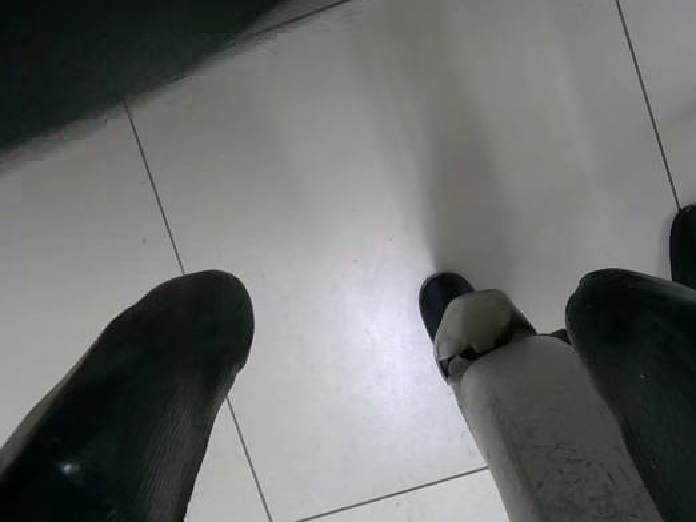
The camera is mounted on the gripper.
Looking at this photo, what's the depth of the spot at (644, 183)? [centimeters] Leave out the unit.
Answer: 58.9
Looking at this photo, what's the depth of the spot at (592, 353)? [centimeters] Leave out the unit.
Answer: 9.3
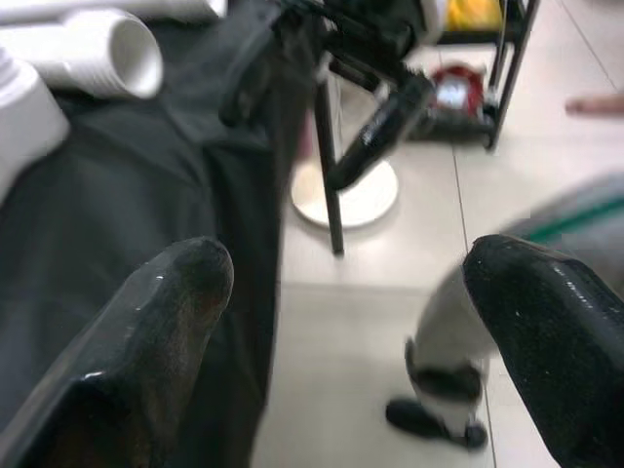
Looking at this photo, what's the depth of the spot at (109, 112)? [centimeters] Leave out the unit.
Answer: 25.3
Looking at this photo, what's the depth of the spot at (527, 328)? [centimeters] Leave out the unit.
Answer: 7.8
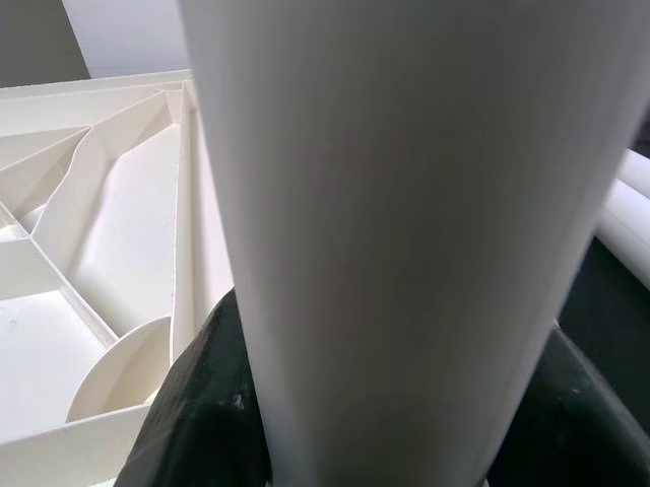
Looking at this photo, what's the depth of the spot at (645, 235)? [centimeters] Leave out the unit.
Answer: 21.1
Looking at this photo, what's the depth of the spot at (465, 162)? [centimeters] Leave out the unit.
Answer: 4.5
